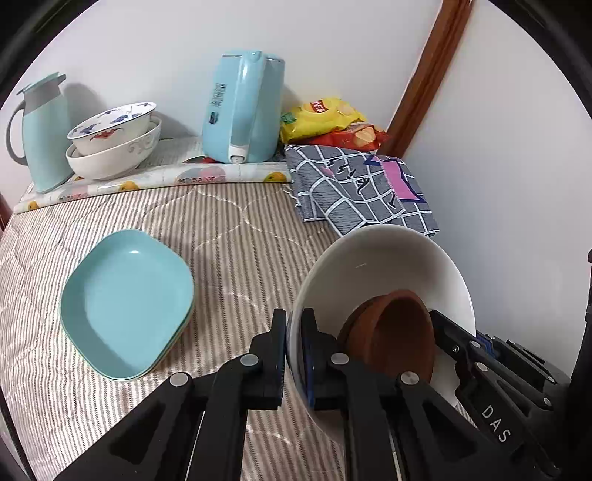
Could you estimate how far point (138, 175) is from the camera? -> 11.2 inches
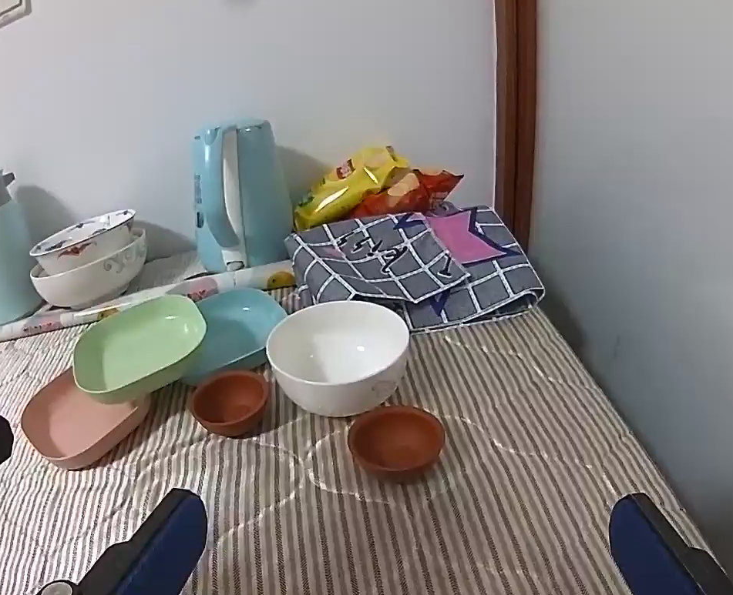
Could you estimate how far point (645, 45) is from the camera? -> 15.6 inches
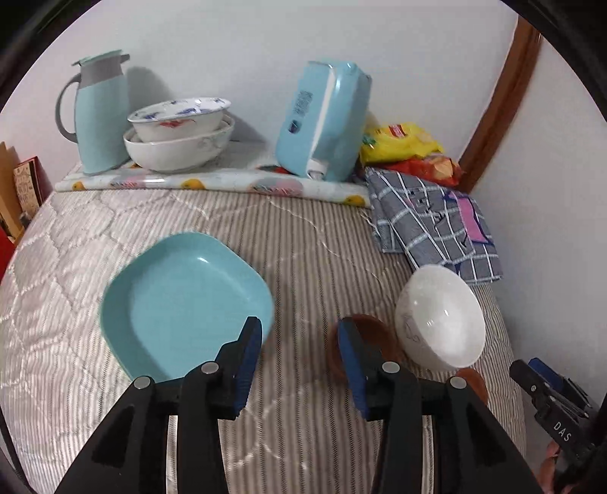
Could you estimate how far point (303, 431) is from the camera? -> 6.6 inches
